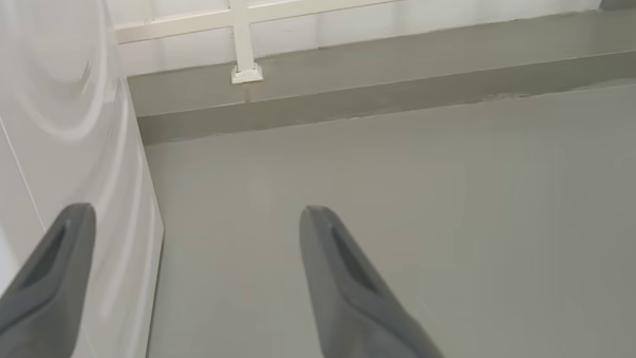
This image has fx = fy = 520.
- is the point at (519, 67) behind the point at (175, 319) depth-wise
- yes
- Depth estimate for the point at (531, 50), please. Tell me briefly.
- About 130cm.
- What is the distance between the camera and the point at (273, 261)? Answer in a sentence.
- It's 83cm away.
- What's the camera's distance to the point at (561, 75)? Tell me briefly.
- 126cm, roughly.
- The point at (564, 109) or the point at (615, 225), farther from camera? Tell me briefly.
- The point at (564, 109), by depth.
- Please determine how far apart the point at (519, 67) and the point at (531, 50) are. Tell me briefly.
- roughly 9cm
